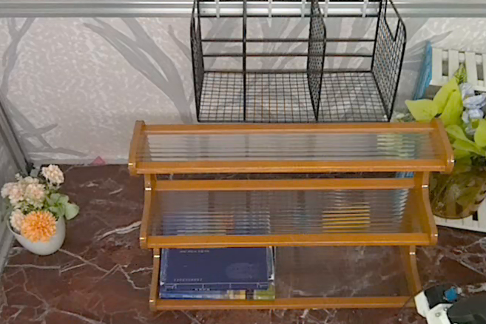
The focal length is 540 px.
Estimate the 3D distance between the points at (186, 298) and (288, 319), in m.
0.19
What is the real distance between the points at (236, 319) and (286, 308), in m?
0.10
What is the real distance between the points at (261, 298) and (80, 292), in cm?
34.4
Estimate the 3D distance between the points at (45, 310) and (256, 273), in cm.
39.2
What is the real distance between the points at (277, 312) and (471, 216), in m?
0.45
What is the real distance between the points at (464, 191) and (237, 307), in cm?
52.8
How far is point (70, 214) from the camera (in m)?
1.04
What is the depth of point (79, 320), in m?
0.99
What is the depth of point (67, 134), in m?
1.22
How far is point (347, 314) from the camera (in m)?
1.00
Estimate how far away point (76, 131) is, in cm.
120.5
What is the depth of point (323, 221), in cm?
111.2
